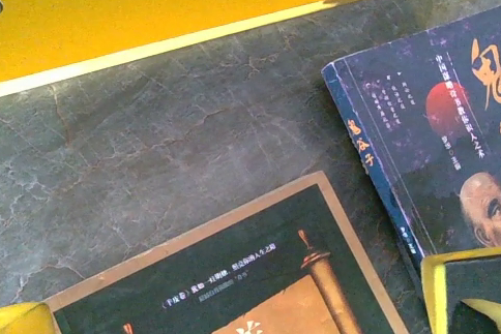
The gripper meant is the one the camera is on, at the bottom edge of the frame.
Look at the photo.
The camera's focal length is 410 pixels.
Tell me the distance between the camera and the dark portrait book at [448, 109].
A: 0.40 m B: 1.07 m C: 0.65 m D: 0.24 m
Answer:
D
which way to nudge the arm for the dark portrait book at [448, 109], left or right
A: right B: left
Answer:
A
